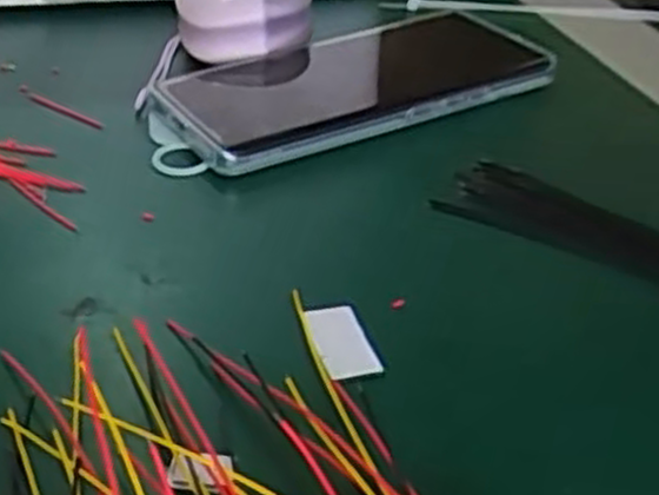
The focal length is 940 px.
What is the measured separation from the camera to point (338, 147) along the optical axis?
37.6 centimetres

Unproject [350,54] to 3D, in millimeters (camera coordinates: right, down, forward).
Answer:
(8, -88, 448)

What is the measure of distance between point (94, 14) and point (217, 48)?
3.85 inches

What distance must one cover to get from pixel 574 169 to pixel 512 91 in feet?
0.20

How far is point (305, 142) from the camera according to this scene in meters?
0.37

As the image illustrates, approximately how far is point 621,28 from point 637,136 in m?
0.12

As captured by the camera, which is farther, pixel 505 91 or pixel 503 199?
pixel 505 91

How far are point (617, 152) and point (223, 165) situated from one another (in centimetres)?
14.8

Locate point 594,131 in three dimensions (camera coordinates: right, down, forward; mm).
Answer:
(102, -44, 390)

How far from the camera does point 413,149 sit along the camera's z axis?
15.02 inches

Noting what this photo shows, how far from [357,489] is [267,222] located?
0.15m

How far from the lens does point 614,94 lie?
411mm

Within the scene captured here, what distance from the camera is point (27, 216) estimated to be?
332 millimetres

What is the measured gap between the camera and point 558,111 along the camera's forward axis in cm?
40.6

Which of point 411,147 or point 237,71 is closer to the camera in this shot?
point 411,147

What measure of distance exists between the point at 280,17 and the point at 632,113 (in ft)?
0.50

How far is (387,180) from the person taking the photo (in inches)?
14.10

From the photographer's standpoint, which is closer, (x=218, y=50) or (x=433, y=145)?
(x=433, y=145)

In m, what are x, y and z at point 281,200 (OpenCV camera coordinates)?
(-0.019, -0.017, 0.354)

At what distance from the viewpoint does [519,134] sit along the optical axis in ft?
1.29

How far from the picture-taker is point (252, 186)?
35.6cm
